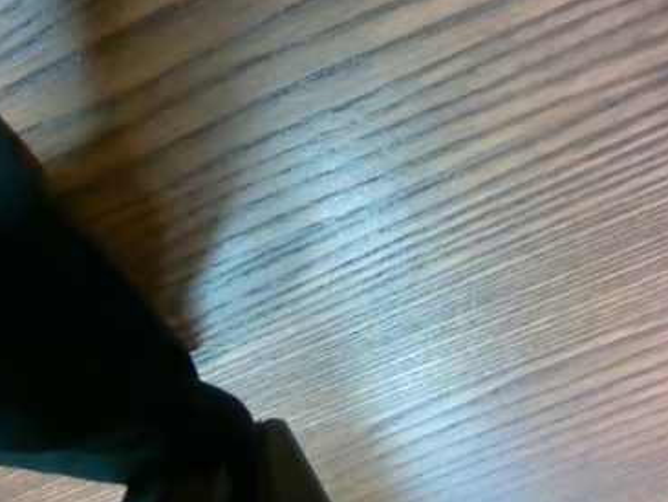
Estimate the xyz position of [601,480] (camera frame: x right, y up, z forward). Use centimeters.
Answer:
(11.5, -10.0, 28.3)

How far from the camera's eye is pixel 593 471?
27.6cm

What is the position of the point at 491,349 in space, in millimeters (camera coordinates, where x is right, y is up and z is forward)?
(51, -32, 208)

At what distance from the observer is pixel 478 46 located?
0.14 metres

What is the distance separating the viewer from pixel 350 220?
16.1 cm

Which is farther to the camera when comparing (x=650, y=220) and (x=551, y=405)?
(x=551, y=405)

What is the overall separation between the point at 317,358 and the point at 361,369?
0.66 inches

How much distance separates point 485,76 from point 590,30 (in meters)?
0.02

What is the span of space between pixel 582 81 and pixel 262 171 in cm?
7.9

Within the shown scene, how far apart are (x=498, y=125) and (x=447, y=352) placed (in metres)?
0.08

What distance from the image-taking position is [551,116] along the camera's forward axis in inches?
6.05

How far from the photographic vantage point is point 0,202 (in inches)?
5.06

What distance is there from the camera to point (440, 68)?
0.14m

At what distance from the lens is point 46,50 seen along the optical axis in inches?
4.50

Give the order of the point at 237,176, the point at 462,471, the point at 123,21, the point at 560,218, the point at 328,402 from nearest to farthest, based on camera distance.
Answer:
the point at 123,21
the point at 237,176
the point at 560,218
the point at 328,402
the point at 462,471

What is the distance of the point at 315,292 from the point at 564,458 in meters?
0.15

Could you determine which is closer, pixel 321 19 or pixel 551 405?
pixel 321 19

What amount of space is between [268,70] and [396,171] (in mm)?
43

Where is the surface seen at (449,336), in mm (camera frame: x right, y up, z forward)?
(36, -27, 200)

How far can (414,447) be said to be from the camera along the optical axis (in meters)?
0.24

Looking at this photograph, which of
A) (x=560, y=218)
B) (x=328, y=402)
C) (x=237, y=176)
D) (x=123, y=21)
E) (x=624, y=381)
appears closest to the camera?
(x=123, y=21)

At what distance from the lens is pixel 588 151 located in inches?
6.42

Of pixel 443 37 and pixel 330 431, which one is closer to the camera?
pixel 443 37
